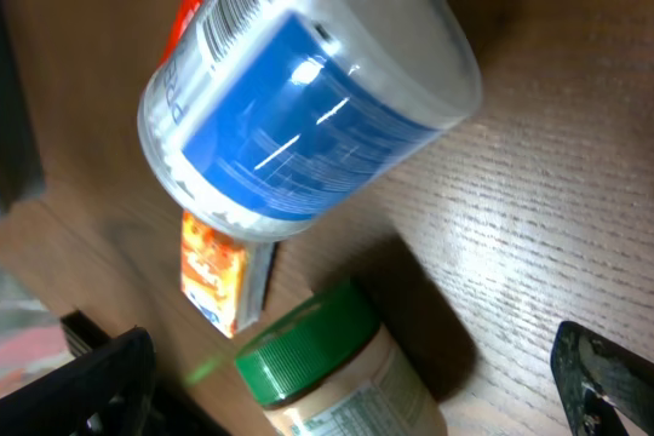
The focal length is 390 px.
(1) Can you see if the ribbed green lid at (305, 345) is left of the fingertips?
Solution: yep
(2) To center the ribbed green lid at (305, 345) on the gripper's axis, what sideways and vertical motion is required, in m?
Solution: The alignment correction needed for the ribbed green lid at (305, 345) in the gripper's frame is 0.016 m to the left and 0.039 m down.
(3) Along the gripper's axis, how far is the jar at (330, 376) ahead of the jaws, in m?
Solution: Moving straight along its axis, the tool tip reaches the level of the jar at (330, 376) after 0.042 m.
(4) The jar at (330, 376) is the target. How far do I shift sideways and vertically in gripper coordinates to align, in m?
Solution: To center the jar at (330, 376) on the tool axis, the gripper moves 0.007 m to the left and 0.050 m down.
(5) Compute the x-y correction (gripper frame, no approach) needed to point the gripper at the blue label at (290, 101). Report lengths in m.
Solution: In the tool frame, pointing the fingers straight at the blue label at (290, 101) calls for a shift of 0.014 m to the left and 0.057 m up.
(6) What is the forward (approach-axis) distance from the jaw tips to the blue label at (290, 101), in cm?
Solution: The axial distance from the jaws to the blue label at (290, 101) is 2.9 cm.
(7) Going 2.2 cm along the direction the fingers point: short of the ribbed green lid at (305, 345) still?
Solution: yep
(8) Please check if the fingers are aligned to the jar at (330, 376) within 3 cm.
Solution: nope
